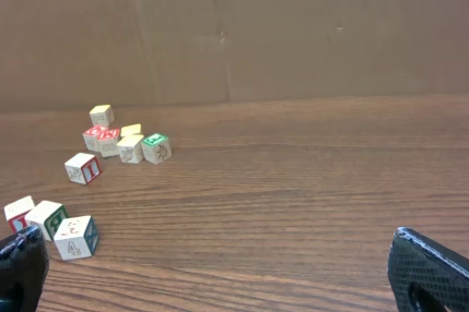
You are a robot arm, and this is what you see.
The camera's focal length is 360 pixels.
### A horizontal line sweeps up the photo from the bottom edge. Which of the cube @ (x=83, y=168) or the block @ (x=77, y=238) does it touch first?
The block.

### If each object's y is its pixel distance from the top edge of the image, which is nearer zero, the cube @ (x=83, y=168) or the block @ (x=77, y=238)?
The cube.

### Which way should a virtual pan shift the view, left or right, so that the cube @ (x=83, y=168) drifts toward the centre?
Left.

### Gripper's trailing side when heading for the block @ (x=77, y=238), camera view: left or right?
Right.

